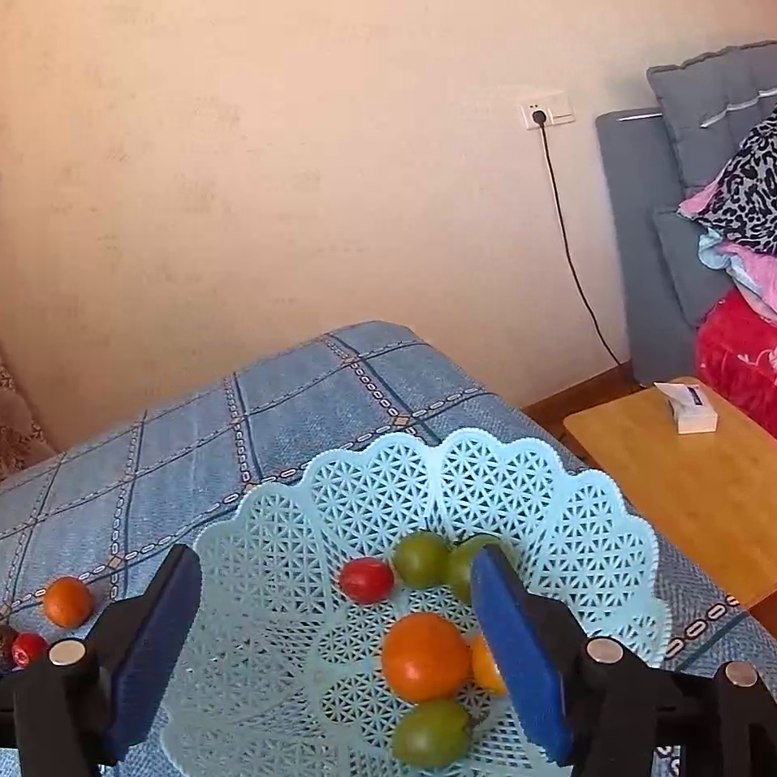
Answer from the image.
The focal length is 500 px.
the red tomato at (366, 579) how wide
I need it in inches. About 1.0 inches across.
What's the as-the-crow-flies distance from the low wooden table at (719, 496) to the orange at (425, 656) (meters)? Best guess: 0.810 meters.
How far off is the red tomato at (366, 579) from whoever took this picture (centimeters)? The red tomato at (366, 579) sits about 23.9 centimeters away.
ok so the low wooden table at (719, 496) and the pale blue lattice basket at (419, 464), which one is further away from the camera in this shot It's the low wooden table.
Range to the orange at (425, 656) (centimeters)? Roughly 18.0 centimeters from the viewpoint.
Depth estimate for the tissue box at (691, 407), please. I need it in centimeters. Around 82.3 centimeters.
